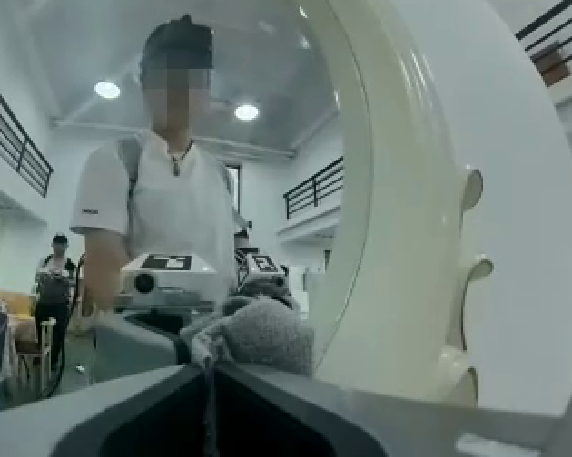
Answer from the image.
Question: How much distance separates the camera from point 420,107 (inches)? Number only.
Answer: 6.9

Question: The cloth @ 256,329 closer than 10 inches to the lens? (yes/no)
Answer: yes

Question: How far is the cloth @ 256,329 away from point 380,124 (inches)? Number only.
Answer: 5.9

